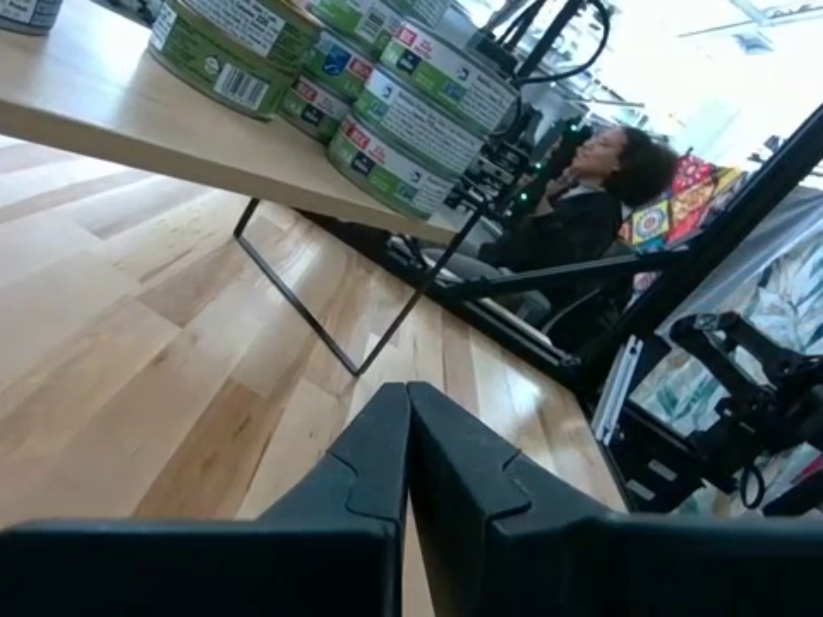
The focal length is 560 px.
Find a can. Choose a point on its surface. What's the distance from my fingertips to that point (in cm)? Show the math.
Where the fingertips would meet: at (411, 410), depth: about 11.0 cm
Can: at (403, 185), depth: about 33.1 cm
Ahead = object depth - fingertip depth = 33.1 - 11.0 = 22.1 cm
Right of the fingertips: about 1.6 cm
Down from the fingertips: about -9.5 cm
Total distance = sqrt(ahead^2 + right^2 + down^2) = sqrt(22.1^2 + 1.6^2 + (-9.5)^2) = 24.1 cm
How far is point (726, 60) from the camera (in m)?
3.654
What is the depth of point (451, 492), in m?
0.072
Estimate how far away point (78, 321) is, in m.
0.328
